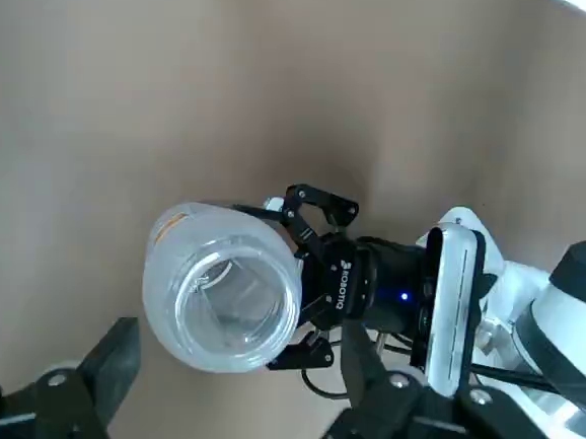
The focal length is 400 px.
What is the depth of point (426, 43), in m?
0.486
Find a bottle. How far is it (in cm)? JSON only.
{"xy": [222, 287], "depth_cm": 25.3}
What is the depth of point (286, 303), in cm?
21.8
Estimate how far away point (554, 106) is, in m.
0.547
